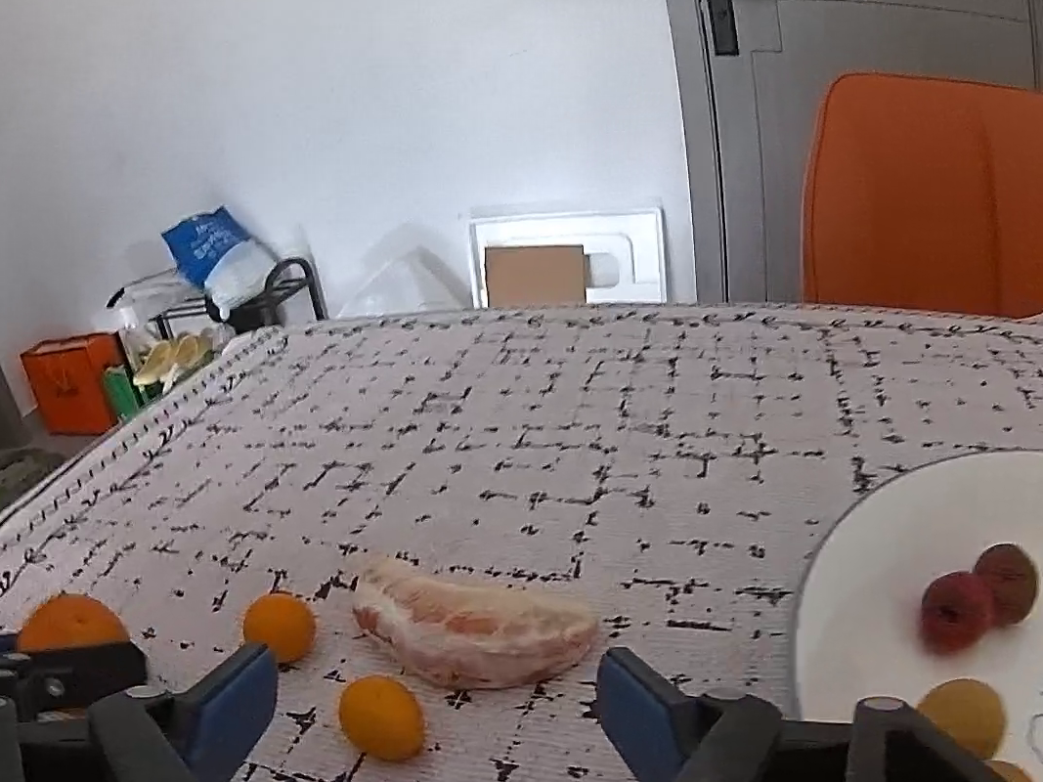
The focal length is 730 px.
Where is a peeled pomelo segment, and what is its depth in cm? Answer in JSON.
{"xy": [474, 632], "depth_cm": 21.4}
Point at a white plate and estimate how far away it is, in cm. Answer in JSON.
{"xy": [863, 561], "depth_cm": 18.5}
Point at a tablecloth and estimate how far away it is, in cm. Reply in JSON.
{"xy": [609, 423], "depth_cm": 33.2}
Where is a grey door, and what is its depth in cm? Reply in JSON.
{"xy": [863, 34], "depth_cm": 110.6}
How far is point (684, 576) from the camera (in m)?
0.239
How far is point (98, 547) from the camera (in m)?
0.321
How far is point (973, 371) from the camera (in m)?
0.305
